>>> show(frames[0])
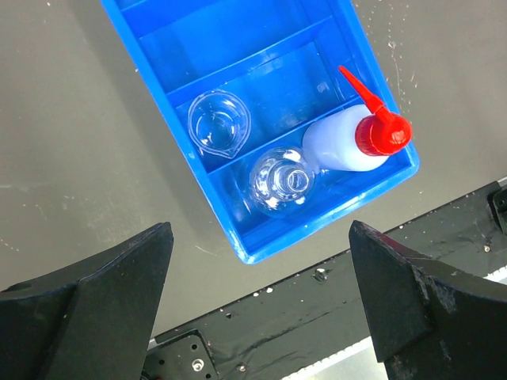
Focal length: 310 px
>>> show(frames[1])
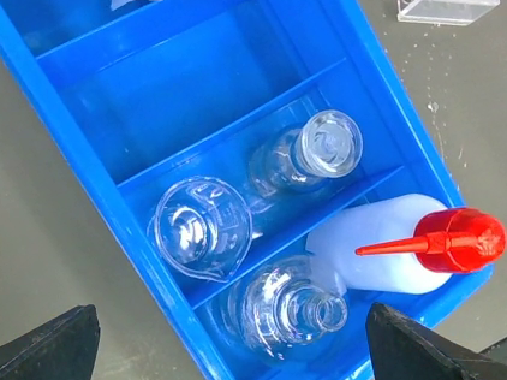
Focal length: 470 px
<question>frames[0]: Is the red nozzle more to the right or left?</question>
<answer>Right.</answer>
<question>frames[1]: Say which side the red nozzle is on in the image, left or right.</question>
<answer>Right.</answer>
